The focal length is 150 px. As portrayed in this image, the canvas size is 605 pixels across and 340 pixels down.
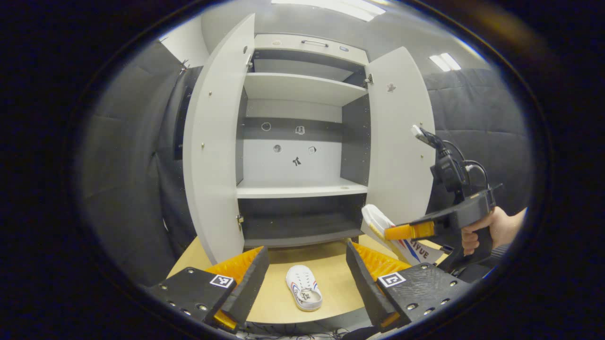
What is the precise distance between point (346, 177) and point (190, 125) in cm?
66.7

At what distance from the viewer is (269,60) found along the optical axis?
1.617 ft

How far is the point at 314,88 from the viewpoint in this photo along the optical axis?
0.521 metres

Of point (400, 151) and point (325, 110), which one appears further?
point (325, 110)

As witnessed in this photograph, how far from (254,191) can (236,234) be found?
167 mm

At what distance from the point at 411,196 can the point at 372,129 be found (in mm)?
314

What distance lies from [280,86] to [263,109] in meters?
0.172

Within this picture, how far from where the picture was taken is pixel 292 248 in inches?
23.68

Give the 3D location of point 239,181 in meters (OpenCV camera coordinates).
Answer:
(-0.258, 0.044, 0.577)

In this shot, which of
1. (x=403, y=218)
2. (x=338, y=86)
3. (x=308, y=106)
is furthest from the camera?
(x=308, y=106)

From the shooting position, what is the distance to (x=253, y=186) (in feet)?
1.737

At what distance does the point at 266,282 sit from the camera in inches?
14.80

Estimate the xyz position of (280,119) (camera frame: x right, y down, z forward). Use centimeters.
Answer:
(-10.5, -27.6, 65.8)

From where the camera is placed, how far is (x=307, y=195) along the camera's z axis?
478mm

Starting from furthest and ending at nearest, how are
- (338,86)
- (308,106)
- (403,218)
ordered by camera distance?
(308,106) → (338,86) → (403,218)

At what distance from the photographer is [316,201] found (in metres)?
0.758

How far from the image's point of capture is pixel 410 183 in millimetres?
357

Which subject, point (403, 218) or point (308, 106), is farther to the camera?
point (308, 106)

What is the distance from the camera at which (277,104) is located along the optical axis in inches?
25.26

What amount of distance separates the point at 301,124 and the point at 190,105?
582 mm

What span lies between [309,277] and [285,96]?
81.4 centimetres

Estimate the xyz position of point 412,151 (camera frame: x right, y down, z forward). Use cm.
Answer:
(31.1, -6.4, 34.3)

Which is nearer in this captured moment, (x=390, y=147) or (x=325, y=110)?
(x=390, y=147)
